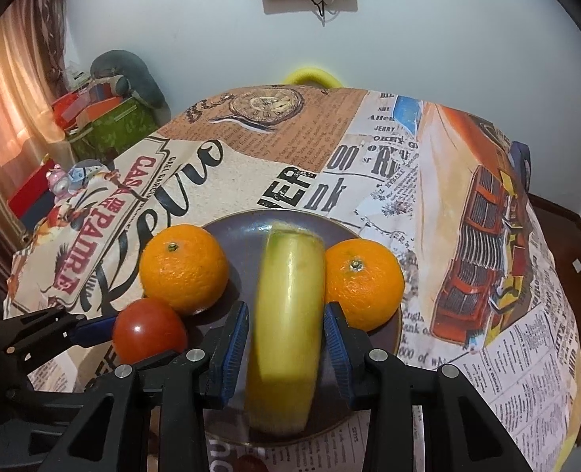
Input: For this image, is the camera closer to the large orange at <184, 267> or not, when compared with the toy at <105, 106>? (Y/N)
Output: Y
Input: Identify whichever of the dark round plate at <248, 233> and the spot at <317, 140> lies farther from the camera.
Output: the spot at <317, 140>
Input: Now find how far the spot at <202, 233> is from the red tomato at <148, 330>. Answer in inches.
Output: 3.0 in
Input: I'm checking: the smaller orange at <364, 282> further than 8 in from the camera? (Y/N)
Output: N
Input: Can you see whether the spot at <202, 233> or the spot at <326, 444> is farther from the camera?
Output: the spot at <202, 233>
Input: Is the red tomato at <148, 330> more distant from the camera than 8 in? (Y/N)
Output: N
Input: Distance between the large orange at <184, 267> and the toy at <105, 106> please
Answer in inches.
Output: 56.3 in
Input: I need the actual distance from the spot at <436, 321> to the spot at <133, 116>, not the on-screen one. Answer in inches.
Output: 63.0 in
